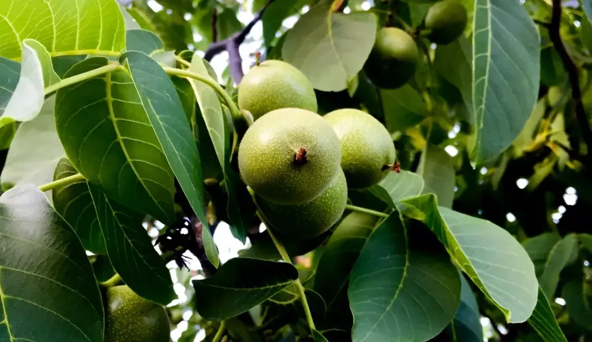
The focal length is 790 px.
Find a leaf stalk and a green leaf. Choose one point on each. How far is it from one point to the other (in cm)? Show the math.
Leaf stalk: pixel (209, 83), depth ~ 36.6 cm
Green leaf: pixel (171, 134), depth ~ 32.3 cm
Offset across the image ~ 2.8 cm
Depth offset = 36.6 - 32.3 = 4.3 cm
Total distance = sqrt(offset across the image**2 + depth offset**2) = sqrt(2.8**2 + 4.3**2) = 5.1 cm
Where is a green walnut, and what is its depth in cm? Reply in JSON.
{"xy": [289, 155], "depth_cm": 34.0}
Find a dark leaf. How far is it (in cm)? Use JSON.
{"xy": [115, 139], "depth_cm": 35.7}
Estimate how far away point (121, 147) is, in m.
0.360
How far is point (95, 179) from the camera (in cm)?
36.0
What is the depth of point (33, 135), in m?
0.380
